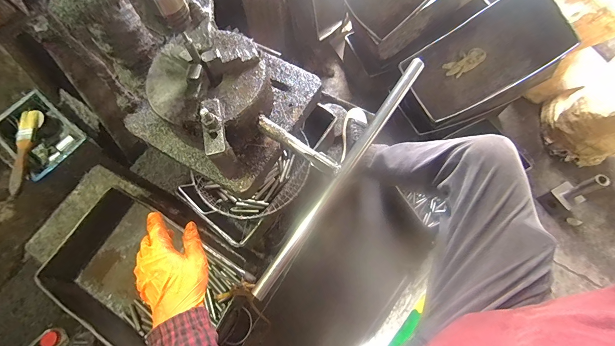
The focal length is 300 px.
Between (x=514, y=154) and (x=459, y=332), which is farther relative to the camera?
(x=514, y=154)

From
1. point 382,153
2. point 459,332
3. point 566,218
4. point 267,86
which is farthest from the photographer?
point 566,218

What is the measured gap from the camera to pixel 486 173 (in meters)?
0.573

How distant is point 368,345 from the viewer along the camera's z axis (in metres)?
0.721

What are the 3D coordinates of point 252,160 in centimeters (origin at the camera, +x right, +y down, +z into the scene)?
(-9.3, -2.1, 51.1)

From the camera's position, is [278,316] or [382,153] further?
[278,316]

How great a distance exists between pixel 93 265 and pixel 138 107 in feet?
1.802

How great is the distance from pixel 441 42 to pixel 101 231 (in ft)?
5.077

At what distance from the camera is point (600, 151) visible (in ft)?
4.608

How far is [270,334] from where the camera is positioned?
124.3 cm

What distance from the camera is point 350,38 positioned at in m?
1.620

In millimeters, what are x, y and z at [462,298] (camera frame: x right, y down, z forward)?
(269, 218, 522)

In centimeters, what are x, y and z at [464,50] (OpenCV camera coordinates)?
(74.5, -58.2, 143.1)

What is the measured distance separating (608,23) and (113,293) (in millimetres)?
2039

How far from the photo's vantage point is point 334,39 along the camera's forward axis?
198.1cm

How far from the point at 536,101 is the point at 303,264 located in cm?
158.8

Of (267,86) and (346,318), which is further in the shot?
(346,318)

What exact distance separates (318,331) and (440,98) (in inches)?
49.71

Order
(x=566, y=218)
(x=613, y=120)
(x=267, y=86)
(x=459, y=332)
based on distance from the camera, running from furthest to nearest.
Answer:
(x=566, y=218)
(x=613, y=120)
(x=267, y=86)
(x=459, y=332)

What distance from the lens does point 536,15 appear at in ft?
4.074

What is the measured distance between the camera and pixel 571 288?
133.5 centimetres

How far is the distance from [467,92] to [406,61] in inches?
15.88

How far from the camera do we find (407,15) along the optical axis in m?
1.487
